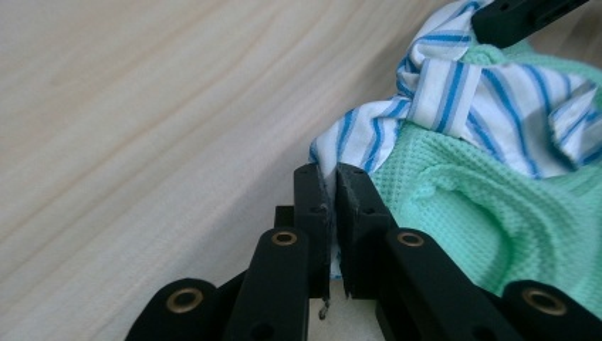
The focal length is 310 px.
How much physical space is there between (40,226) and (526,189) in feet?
0.610

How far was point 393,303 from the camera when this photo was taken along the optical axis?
0.066 metres

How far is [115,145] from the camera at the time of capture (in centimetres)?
13.8

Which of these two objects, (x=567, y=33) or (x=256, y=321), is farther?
(x=567, y=33)

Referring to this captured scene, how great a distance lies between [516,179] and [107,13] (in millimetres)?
208

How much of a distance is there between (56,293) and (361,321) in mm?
115

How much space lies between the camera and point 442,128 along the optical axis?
0.099 m

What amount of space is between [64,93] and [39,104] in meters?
0.012

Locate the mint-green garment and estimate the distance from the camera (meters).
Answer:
(499, 213), 0.116 meters

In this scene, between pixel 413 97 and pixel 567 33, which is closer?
pixel 413 97

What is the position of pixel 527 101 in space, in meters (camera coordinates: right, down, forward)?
(0.085, -0.026, 0.115)

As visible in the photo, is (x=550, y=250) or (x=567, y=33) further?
(x=567, y=33)

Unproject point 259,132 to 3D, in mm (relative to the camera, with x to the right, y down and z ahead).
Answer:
(-20, -18, 147)

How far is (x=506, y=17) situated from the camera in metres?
0.127

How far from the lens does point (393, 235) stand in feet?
0.228

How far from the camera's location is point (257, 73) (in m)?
0.160

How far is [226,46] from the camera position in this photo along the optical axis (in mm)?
165

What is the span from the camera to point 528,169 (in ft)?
0.404
